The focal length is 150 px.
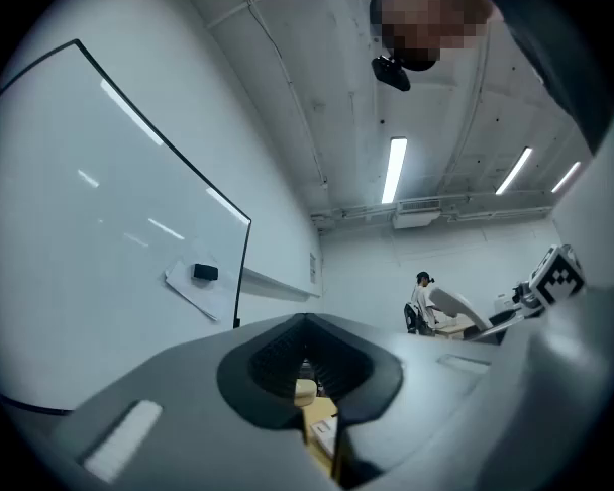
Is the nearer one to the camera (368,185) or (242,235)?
(242,235)

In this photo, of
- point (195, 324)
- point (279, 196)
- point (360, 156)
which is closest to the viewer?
point (195, 324)

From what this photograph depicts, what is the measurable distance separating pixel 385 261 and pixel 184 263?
11.425 ft

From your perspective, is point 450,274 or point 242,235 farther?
point 450,274

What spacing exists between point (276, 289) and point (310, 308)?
1.303 metres

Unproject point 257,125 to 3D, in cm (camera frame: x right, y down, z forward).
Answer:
(-56.8, -134.3, 140.2)

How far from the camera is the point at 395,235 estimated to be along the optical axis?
3.303 meters

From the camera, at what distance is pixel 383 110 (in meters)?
1.473

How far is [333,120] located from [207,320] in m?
2.417

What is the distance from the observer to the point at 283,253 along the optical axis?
1.697 m

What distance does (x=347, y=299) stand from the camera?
3.089m

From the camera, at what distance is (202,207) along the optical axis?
0.580 meters

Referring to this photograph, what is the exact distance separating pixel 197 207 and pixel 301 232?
6.341ft

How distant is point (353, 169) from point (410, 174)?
1129mm

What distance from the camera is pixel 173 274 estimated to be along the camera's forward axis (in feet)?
1.398

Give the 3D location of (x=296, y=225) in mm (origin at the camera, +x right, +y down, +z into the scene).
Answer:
(-161, -299, 2283)

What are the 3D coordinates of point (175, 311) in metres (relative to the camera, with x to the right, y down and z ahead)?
(-0.453, 0.230, 0.407)

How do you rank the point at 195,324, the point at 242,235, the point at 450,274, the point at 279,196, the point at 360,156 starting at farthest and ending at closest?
the point at 450,274 > the point at 360,156 > the point at 279,196 > the point at 242,235 > the point at 195,324

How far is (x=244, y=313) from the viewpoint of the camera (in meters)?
1.166

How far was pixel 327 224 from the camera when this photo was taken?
353.8 centimetres

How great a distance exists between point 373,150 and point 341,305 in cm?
298.0

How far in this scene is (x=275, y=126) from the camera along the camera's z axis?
1650 mm

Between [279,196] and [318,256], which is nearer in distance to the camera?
[279,196]
